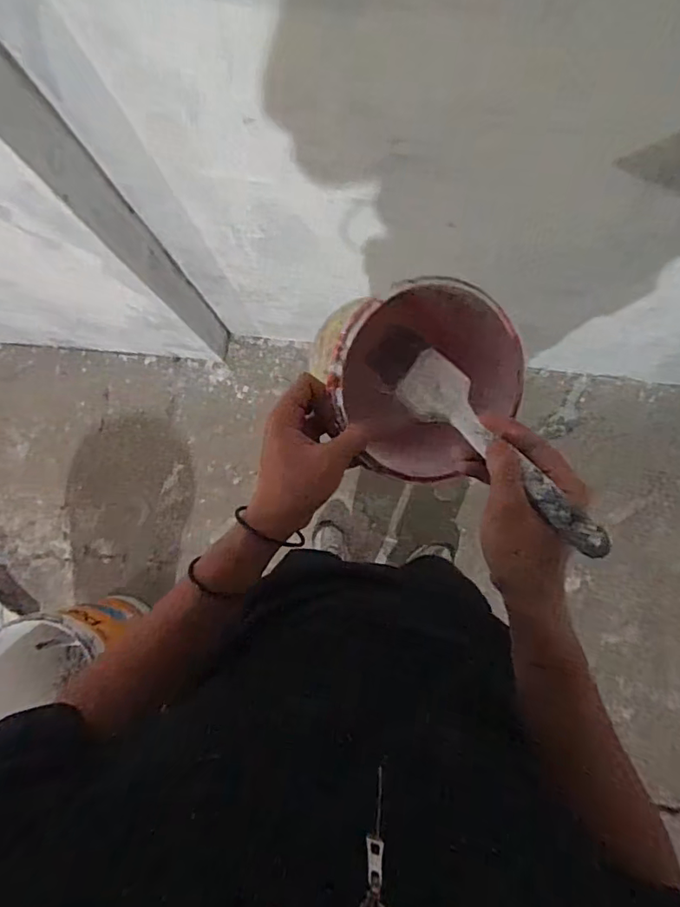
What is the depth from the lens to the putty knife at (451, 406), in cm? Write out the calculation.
Edge pixels: (407, 371), (610, 540)
Actual size across the view ≈ 19.8 cm
Size in pixels = √((610 - 407)² + (540 - 371)²) = 264 px
Focal length ≈ 540 px
Distance from the camera = focal length × actual size / size in pixels = 540 × 19.8 / 264 = 40.5 cm
